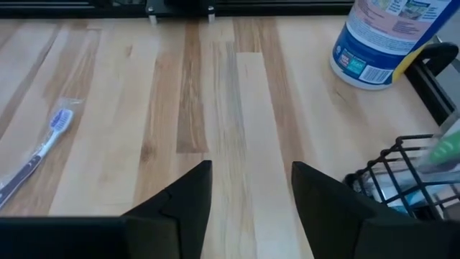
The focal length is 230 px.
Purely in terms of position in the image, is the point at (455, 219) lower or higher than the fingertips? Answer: In the image, the point at (455, 219) appears lower than the fingertips.
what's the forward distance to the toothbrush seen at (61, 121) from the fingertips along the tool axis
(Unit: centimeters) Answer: About 17.9 cm.
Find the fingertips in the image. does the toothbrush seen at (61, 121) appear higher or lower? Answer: In the image, the toothbrush seen at (61, 121) appears higher than the fingertips.
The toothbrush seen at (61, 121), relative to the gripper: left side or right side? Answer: Pretty sure it's left.
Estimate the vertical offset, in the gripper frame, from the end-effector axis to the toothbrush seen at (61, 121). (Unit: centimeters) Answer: It's 3.6 cm down in the gripper's frame.
